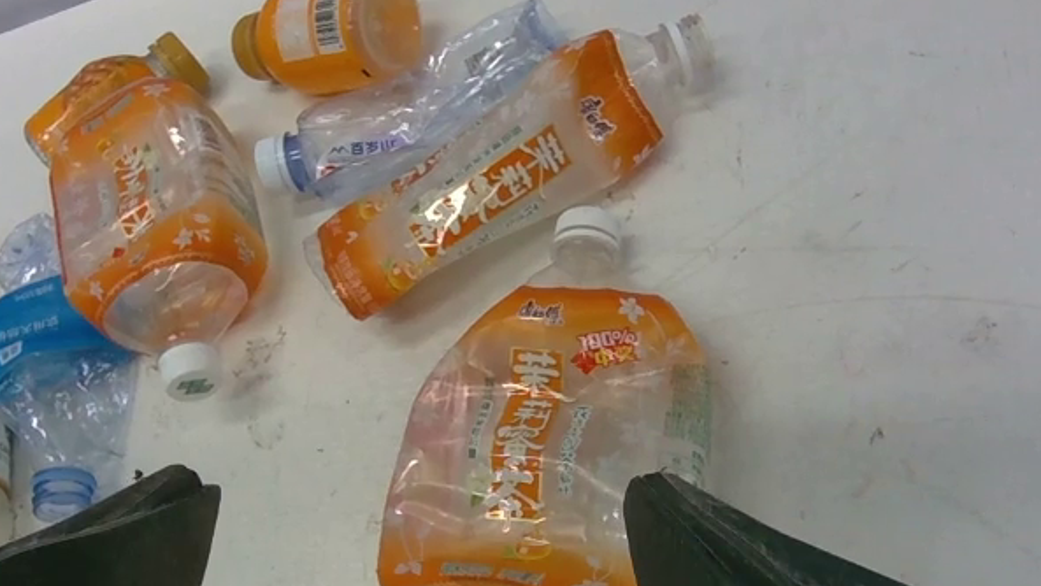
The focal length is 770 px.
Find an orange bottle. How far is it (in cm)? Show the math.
Location: (150, 181)
Opposite edges: (63, 262), (258, 220)
Span in pixels = √((258 - 63)² + (262 - 220)²) = 199 px
Real span ≈ 10.8 cm
Distance = focal length × real span / span in pixels = 770 × 10.8 / 199 = 41.8 cm
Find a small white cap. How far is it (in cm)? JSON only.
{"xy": [269, 153], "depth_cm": 41.4}
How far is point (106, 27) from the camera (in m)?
0.607
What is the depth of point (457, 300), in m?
0.385
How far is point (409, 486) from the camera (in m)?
0.307
